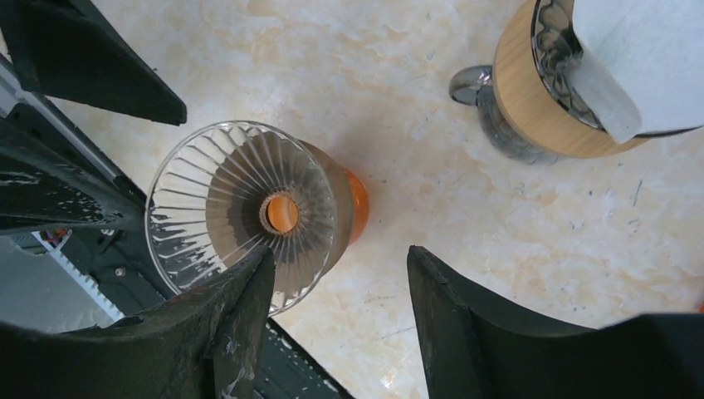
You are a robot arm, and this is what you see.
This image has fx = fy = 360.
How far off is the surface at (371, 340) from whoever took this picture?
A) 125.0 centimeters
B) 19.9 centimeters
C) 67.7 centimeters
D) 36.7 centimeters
D
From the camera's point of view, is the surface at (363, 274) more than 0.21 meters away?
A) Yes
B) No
A
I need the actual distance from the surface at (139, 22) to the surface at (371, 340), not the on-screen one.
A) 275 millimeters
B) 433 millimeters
B
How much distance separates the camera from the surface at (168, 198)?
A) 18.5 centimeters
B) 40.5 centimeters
A
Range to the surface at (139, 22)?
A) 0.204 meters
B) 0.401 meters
B
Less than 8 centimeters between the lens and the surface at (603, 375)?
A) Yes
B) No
A
